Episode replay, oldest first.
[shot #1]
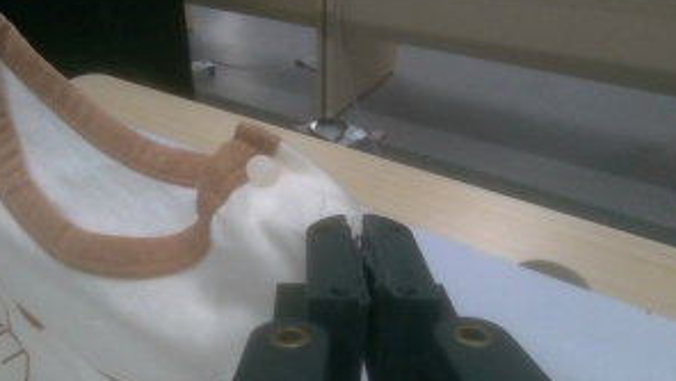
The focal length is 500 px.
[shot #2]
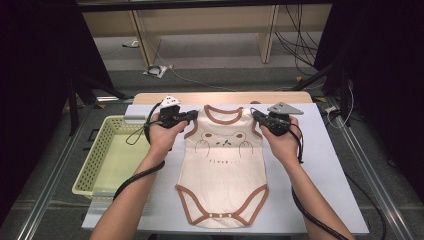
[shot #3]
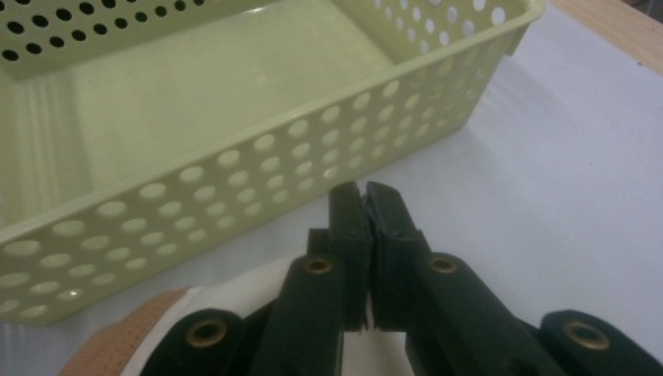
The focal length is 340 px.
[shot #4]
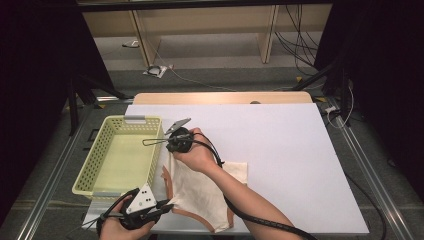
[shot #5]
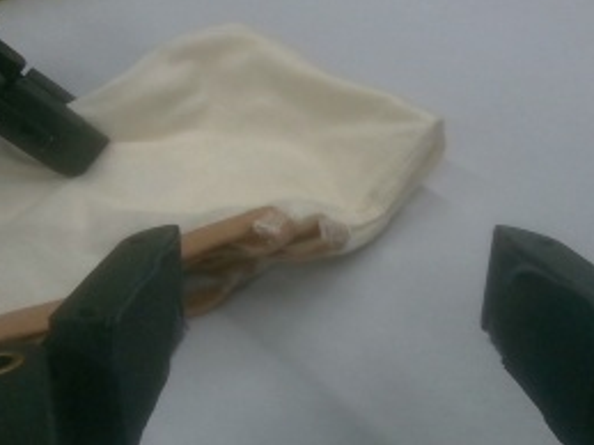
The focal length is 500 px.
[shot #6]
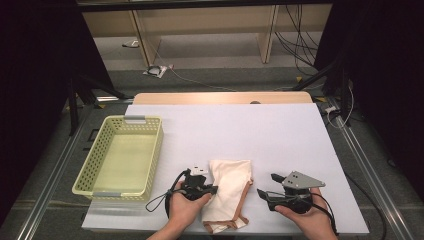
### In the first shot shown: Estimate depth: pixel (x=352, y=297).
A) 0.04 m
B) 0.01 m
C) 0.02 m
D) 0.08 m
D) 0.08 m

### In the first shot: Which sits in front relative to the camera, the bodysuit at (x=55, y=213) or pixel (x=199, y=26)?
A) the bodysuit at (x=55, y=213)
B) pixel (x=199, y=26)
A) the bodysuit at (x=55, y=213)

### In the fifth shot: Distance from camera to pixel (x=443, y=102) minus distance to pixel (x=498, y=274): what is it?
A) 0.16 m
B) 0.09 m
A) 0.16 m

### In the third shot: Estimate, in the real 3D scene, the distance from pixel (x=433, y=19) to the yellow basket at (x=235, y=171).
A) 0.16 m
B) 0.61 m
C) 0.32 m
A) 0.16 m

